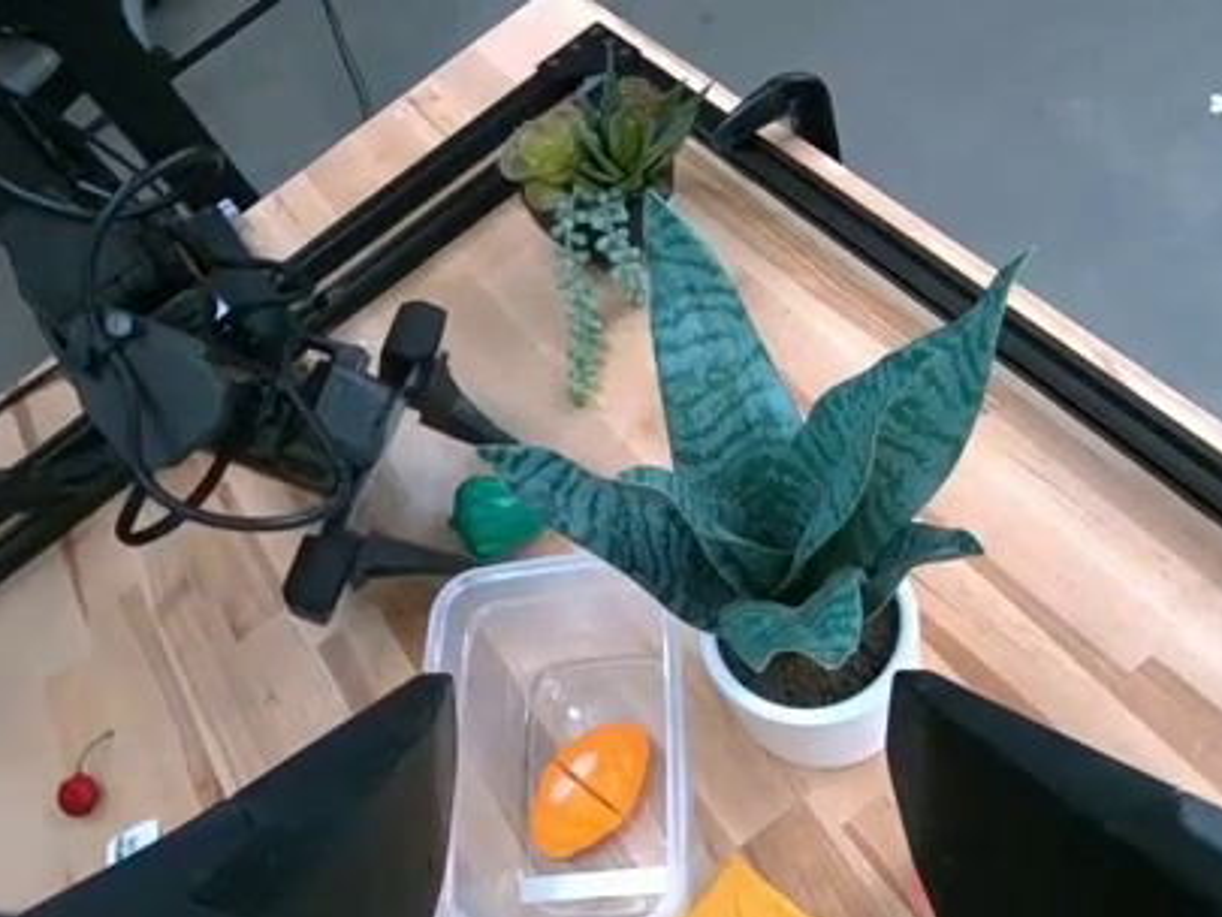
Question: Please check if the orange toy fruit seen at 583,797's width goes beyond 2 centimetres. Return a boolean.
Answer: true

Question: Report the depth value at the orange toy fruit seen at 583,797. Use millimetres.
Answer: 469 millimetres

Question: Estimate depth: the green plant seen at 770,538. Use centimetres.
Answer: 38.4 centimetres

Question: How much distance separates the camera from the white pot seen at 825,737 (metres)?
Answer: 0.426 metres

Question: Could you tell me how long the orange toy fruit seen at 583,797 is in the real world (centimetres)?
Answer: 7.3 centimetres

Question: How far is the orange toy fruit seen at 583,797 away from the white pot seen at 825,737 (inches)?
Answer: 4.7 inches

